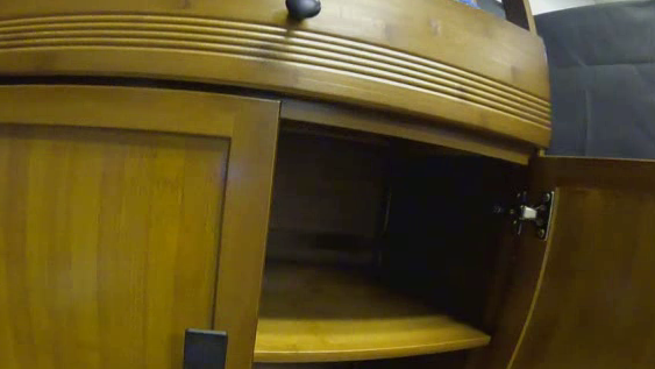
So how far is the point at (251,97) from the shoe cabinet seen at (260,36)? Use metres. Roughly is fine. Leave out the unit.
0.06

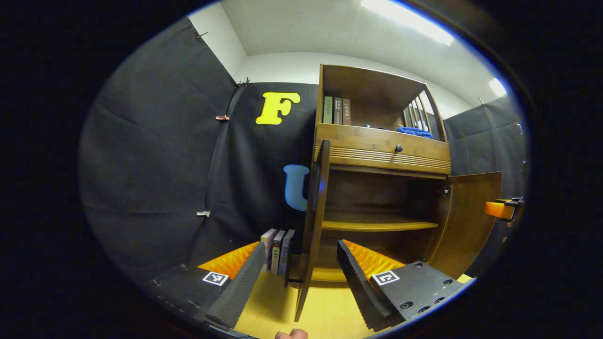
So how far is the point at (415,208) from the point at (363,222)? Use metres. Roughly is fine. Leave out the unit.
0.37

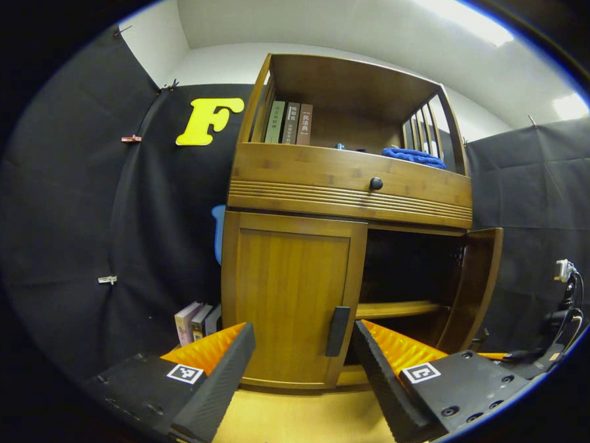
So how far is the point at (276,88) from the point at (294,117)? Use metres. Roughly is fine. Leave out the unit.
0.21

